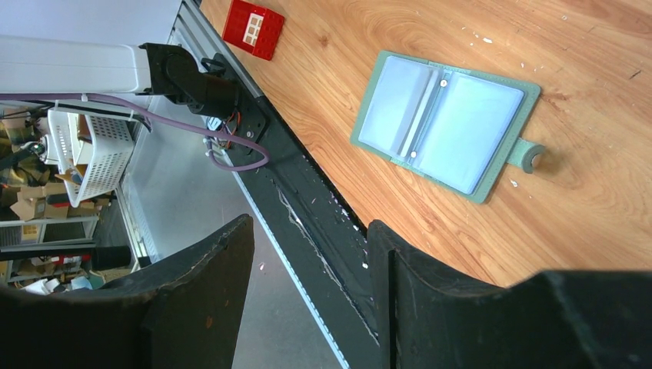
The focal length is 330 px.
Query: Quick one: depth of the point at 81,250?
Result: Roughly 147 in from the viewpoint.
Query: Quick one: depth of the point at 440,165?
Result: Roughly 12 in from the viewpoint.
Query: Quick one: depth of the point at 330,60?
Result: Roughly 16 in from the viewpoint.
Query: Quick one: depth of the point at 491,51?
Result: Roughly 11 in from the viewpoint.
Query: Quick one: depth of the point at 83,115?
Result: Roughly 30 in from the viewpoint.
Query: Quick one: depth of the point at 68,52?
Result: Roughly 14 in from the viewpoint.
